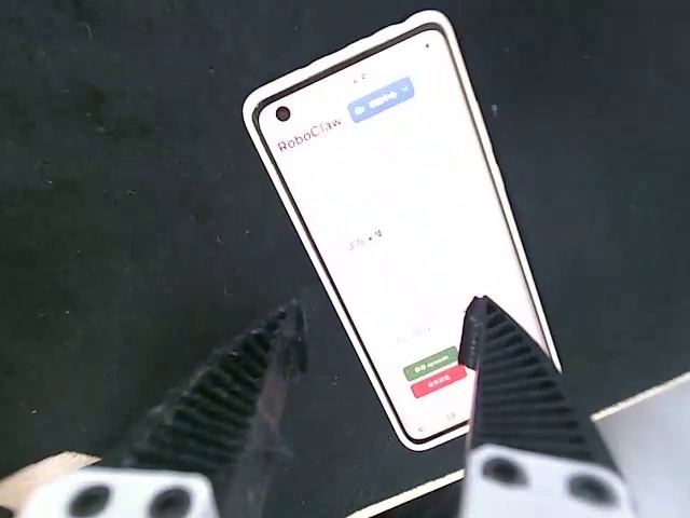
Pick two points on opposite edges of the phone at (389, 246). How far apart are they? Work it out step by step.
Actual span ≈ 7.8 cm
Opposite edges: (321, 279), (505, 192)
Span in the image = sqrt((505 - 321)^2 + (279 - 192)^2) = 204 px
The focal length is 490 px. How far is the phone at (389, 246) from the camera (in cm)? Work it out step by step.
Distance from the camera = focal length * actual span / span in the image = 490 * 7.8 / 204 = 18.7 cm
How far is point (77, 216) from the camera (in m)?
0.173
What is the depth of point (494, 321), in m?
0.117
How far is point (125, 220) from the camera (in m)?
0.175
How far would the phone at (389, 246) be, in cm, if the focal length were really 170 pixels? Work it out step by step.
Distance from the camera = focal length * actual span / span in the image = 170 * 7.8 / 204 = 6.5 cm
